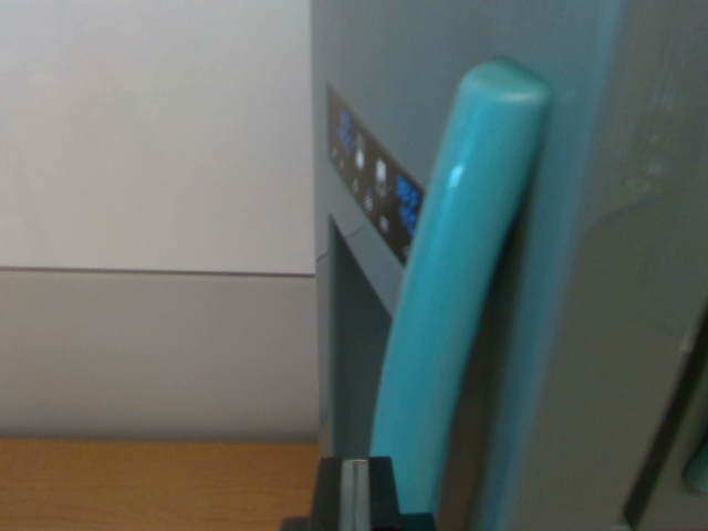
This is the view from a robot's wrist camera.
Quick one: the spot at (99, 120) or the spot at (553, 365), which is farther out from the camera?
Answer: The spot at (99, 120).
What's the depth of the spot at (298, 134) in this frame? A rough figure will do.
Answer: 46cm.
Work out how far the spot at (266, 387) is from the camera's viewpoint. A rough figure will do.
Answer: 58cm.
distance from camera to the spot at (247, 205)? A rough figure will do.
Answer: 49cm.
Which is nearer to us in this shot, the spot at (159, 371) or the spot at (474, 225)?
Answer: The spot at (474, 225).
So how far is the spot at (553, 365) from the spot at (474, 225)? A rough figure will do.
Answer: 4cm.
